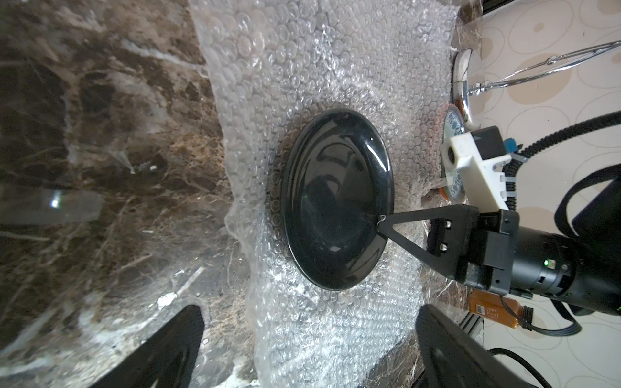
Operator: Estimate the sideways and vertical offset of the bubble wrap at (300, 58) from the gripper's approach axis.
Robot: Left: 0.005 meters, up: 0.100 meters.
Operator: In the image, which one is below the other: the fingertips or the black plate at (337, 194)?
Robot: The fingertips.
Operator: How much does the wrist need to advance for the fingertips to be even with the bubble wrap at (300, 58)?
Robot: About 0.146 meters.
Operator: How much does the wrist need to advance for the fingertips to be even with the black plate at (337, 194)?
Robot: About 0.122 meters.
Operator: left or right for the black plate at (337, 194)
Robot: Right.
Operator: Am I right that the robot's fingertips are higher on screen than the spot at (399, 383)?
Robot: Yes.
